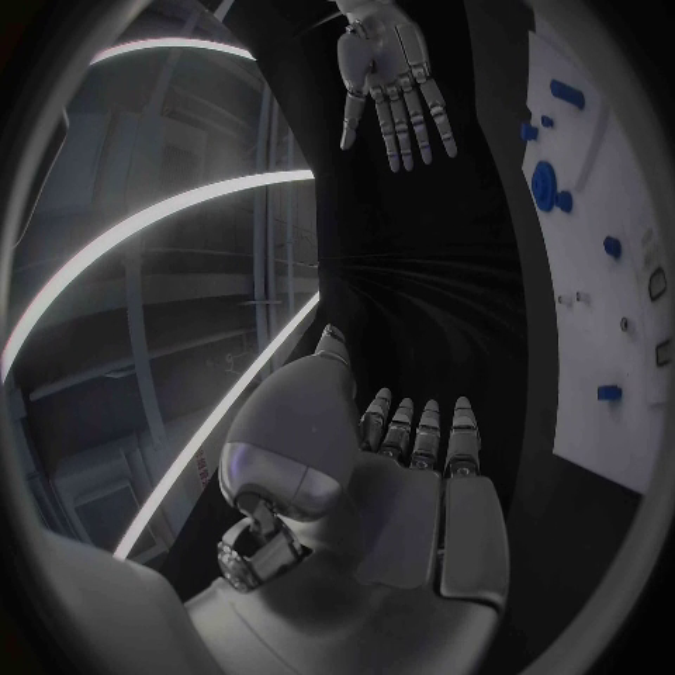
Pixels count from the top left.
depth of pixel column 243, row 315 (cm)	220
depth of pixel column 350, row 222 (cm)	122
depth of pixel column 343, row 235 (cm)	127
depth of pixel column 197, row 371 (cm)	175
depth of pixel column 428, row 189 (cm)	90
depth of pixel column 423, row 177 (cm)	89
